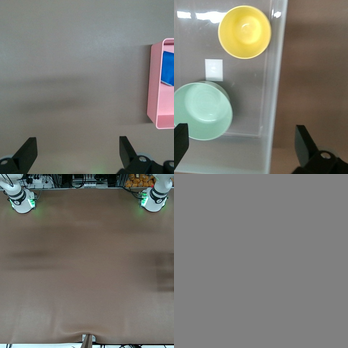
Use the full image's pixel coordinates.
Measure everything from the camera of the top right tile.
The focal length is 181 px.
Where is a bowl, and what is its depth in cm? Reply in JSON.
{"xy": [200, 111], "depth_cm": 38.9}
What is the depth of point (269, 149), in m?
0.295
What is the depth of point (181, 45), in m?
0.359
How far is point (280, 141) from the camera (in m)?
0.401
